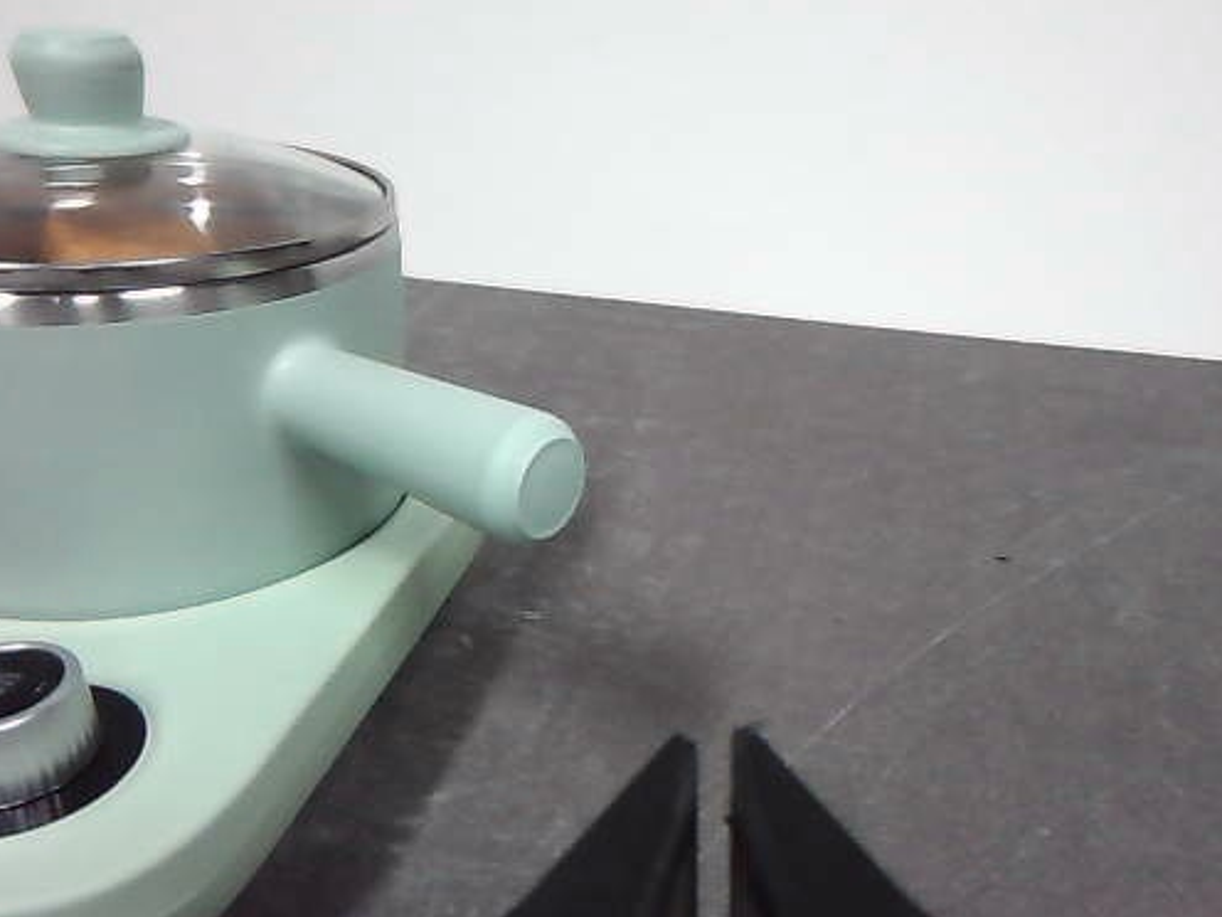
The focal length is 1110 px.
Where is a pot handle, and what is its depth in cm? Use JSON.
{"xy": [424, 440], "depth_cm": 25.9}
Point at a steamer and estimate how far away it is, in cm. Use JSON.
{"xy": [99, 472], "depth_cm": 27.2}
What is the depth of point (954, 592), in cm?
43.6
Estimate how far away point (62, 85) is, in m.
0.288
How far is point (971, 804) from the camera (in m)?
0.329
